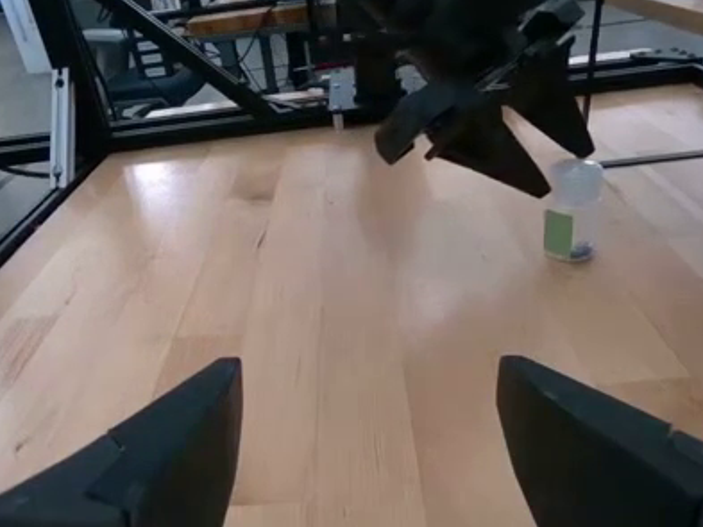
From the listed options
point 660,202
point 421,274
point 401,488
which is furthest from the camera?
point 660,202

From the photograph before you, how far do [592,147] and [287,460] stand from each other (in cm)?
29.7

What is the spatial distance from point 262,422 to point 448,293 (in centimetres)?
15.1

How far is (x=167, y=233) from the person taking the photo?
1.658ft

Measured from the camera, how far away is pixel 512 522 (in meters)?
0.230

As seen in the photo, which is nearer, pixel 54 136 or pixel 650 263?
pixel 650 263

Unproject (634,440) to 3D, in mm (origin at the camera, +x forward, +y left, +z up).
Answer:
(72, -35, -22)

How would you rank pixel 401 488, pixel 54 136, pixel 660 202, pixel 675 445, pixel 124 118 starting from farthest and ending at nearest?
1. pixel 124 118
2. pixel 54 136
3. pixel 660 202
4. pixel 401 488
5. pixel 675 445

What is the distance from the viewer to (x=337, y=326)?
35.9 cm

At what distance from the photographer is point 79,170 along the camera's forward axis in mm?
677

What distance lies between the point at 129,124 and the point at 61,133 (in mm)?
106

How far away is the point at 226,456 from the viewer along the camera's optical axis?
0.285 feet

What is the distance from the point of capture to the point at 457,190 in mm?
514

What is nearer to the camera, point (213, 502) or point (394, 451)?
point (213, 502)

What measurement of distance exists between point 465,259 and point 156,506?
1.200 feet

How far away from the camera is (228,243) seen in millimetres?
475

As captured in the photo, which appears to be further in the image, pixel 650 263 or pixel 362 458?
pixel 650 263

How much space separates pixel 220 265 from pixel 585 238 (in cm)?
26.3

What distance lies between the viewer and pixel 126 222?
0.540m

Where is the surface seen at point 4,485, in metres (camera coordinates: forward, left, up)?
(0.270, 0.171, -0.109)

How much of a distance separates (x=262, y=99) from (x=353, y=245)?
34.4 cm

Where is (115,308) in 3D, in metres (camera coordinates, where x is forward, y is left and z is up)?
(0.406, 0.170, -0.032)

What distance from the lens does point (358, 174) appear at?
0.576m
